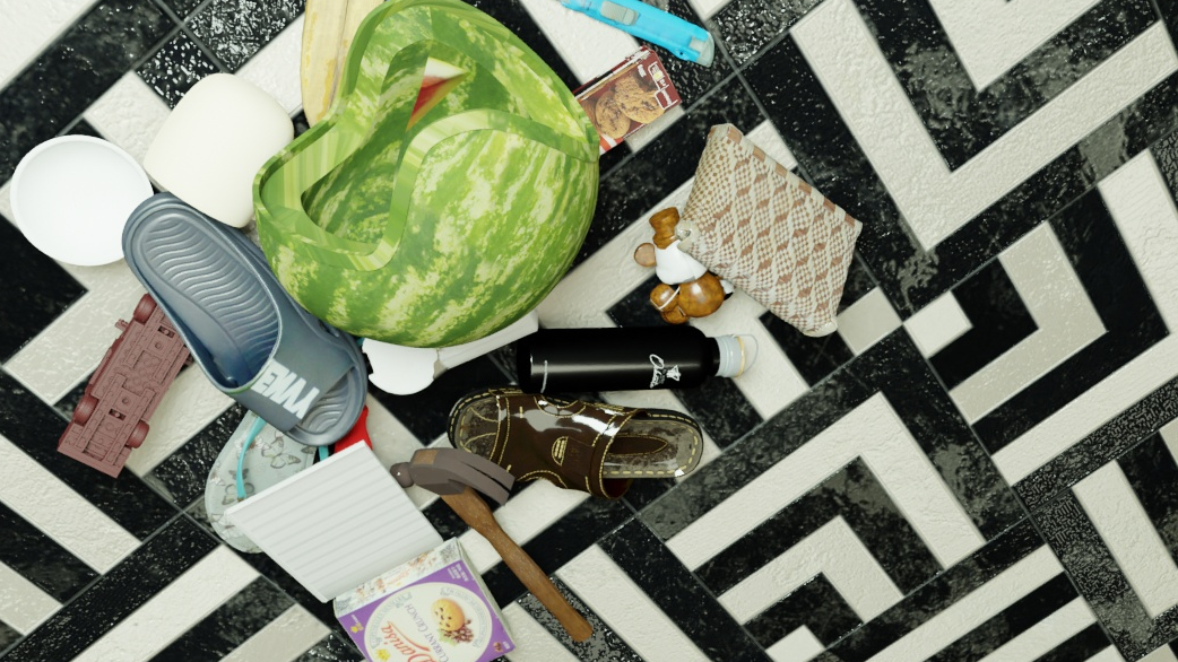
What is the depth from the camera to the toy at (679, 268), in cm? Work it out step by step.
Edges: (650, 216), (716, 310)
Real size parallel to the image plane ≈ 10.5 cm
Apparent size = sqrt((716 - 650)^2 + (310 - 216)^2) = 115 px
Focal length ≈ 1040 px
Distance from the camera = focal length * real size / apparent size = 1040 * 10.5 / 115 = 95.0 cm
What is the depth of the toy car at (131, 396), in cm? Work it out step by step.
Edges: (156, 302), (77, 461)
Real size parallel to the image plane ≈ 15.6 cm
Apparent size = sqrt((156 - 77)^2 + (461 - 302)^2) = 178 px
Distance from the camera = focal length * real size / apparent size = 1040 * 15.6 / 178 = 91.1 cm
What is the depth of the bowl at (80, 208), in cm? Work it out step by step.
Edges: (9, 195), (153, 195)
Real size parallel to the image plane ≈ 11.8 cm
Apparent size = 153 - 9 = 144 px
Distance from the camera = focal length * real size / apparent size = 1040 * 11.8 / 144 = 85.2 cm
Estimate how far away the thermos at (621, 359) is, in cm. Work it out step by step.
Edges: (516, 362), (754, 355)
Real size parallel to the image plane ≈ 22.6 cm
Apparent size = sqrt((754 - 516)^2 + (362 - 355)^2) = 238 px
Distance from the camera = focal length * real size / apparent size = 1040 * 22.6 / 238 = 98.8 cm
